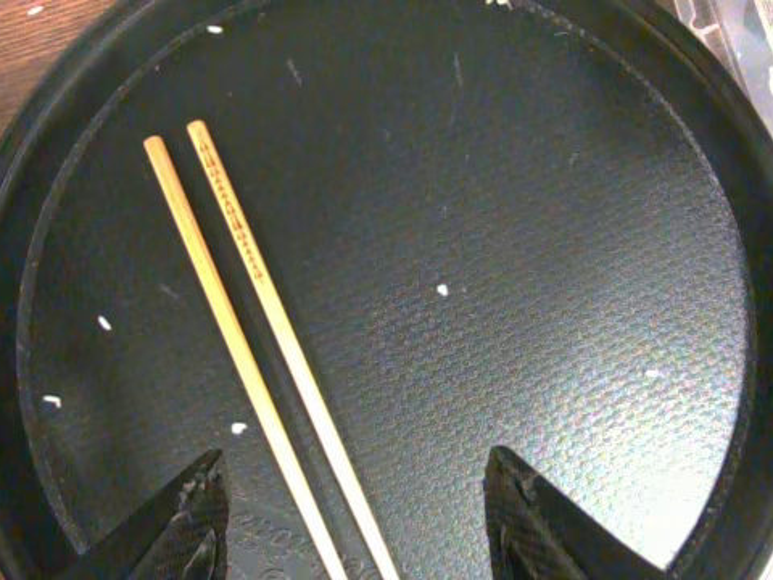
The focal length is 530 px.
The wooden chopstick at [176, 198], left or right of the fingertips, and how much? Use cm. left 8.0 centimetres
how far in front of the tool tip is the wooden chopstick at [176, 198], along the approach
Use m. 0.148 metres
